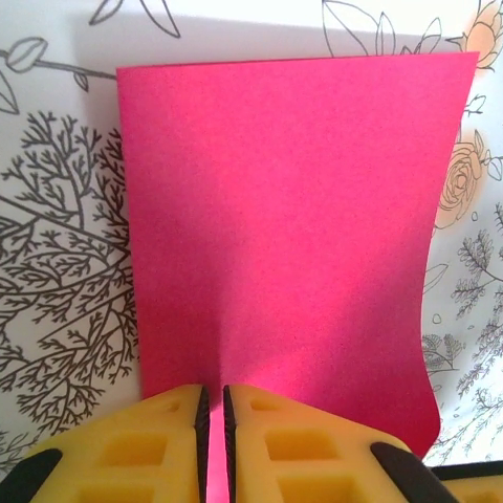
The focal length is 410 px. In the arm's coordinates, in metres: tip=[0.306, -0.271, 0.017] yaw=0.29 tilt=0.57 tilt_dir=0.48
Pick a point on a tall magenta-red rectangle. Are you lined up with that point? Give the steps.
Tall magenta-red rectangle: pixel (284, 178)
Going straight down, the gripper lands at: (211, 397)
Gap right in the image ≈ 0.017 m
Gap up in the image ≈ 0.049 m
Image right, in the arm's axes = (cos(yaw), sin(yaw)) = (cos(0.29), sin(0.29)) = (0.958, 0.286)
Image up, in the arm's axes = (-sin(yaw), cos(yaw)) = (-0.286, 0.958)
Move = gap right × image right + gap up × image up = 0.017 × (0.958, 0.286) + 0.049 × (-0.286, 0.958) = (0.002, 0.052) m
New position = tip + move = (0.306, -0.271) + (0.002, 0.052) = (0.308, -0.219) m
Distance to move = √(0.002² + 0.052²) = 0.052 m
Lined up (within 0.02 m)? 0.052 ≥ 0.02, so no
